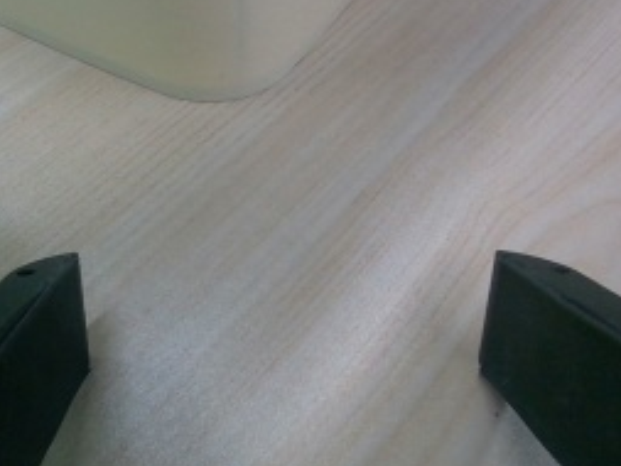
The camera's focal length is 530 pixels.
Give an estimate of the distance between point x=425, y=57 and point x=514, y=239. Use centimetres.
6.0 cm
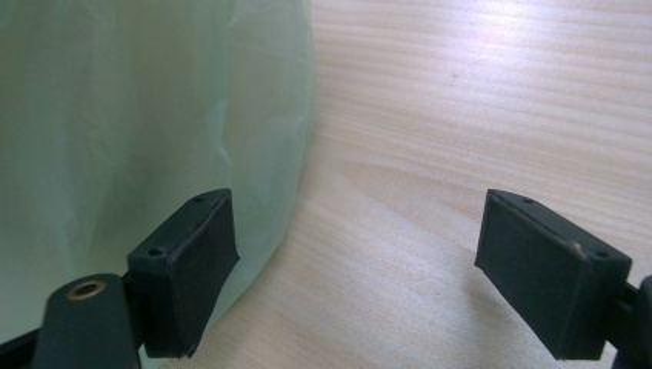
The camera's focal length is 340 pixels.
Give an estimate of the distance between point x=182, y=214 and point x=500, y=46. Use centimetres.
16.4 cm
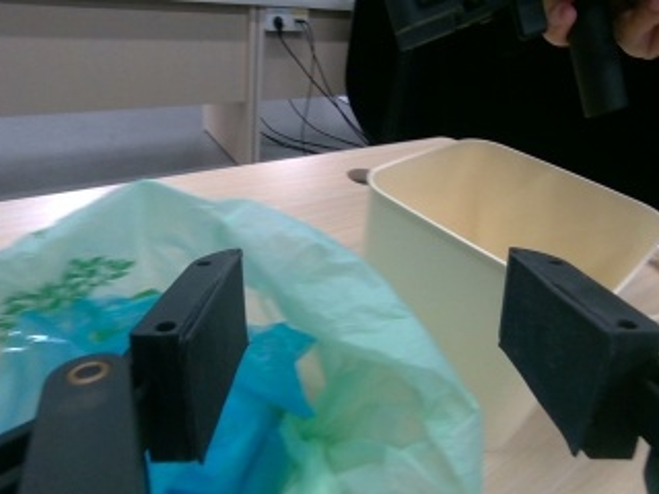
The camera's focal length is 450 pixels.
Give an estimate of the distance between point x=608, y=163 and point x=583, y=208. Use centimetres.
88.2 cm
